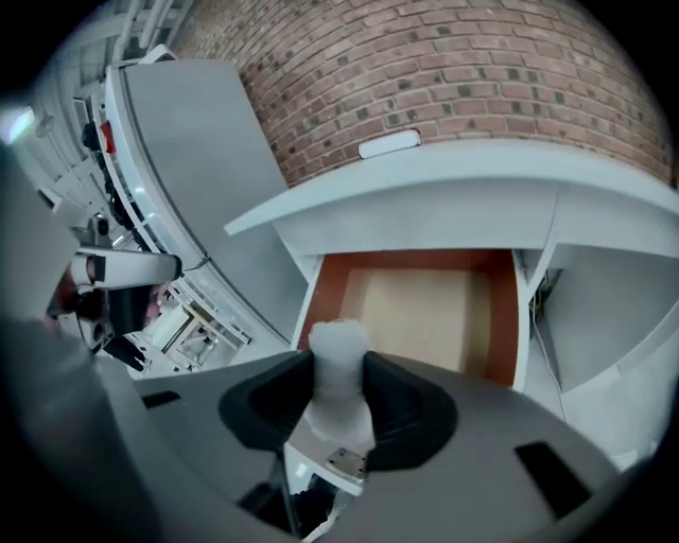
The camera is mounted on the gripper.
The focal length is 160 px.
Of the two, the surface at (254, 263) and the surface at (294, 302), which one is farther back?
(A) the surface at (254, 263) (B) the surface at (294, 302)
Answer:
B
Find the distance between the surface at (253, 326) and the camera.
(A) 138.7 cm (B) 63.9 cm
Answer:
B
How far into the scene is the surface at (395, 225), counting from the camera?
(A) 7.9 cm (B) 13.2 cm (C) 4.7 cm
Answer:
B
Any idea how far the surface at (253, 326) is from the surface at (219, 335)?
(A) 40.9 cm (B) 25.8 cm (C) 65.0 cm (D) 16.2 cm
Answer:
C
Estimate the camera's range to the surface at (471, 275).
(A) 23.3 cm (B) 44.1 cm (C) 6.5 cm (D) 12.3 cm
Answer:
A
